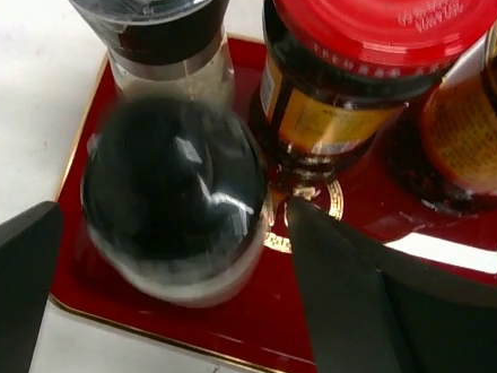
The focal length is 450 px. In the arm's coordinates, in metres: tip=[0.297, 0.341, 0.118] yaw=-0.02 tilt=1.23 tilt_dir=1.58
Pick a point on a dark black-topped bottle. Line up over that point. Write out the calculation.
Dark black-topped bottle: at (175, 196)
Where the gripper would land: (173, 209)
Offset right in the picture ≈ 0.004 m
Offset up in the picture ≈ -0.004 m
Picture right, in the arm's axes = (cos(yaw), sin(yaw)) = (cos(-0.02), sin(-0.02)) = (1.000, -0.020)
Picture up, in the arm's axes = (-sin(yaw), cos(yaw)) = (0.020, 1.000)
Move = offset right * picture right + offset up * picture up = 0.004 * (1.000, -0.020) + (-0.004) * (0.020, 1.000) = (0.004, -0.004) m
Goal = tip + move = (0.297, 0.341) + (0.004, -0.004) = (0.301, 0.337) m
Distance to move = sqrt(0.004^2 + (-0.004)^2) = 0.006 m
Already lined up (within 0.02 m)? 0.006 < 0.02, so yes
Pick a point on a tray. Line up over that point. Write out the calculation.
Tray: at (258, 331)
Where the gripper would land: (173, 209)
Offset right in the picture ≈ 0.030 m
Offset up in the picture ≈ -0.041 m
Picture right, in the arm's axes = (cos(yaw), sin(yaw)) = (cos(-0.02), sin(-0.02)) = (1.000, -0.020)
Picture up, in the arm's axes = (-sin(yaw), cos(yaw)) = (0.020, 1.000)
Move = offset right * picture right + offset up * picture up = 0.030 * (1.000, -0.020) + (-0.041) * (0.020, 1.000) = (0.029, -0.042) m
Goal = tip + move = (0.297, 0.341) + (0.029, -0.042) = (0.326, 0.299) m
Distance to move = sqrt(0.029^2 + (-0.042)^2) = 0.051 m
Already lined up (within 0.02 m)? 0.051 >= 0.02, so no
